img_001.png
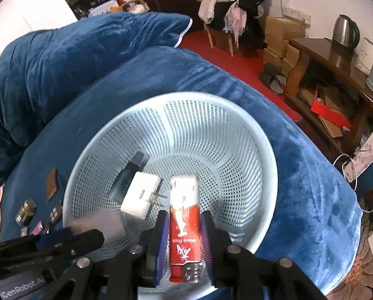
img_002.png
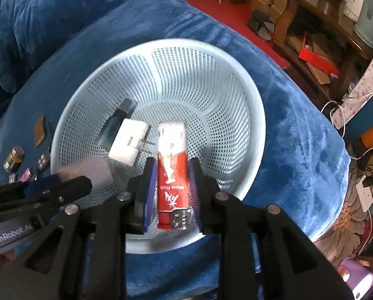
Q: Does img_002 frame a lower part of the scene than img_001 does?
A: Yes
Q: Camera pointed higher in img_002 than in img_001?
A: No
